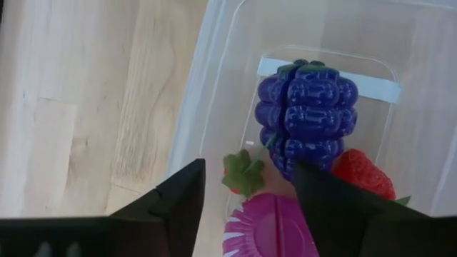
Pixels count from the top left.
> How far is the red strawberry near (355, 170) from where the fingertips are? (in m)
0.052 m
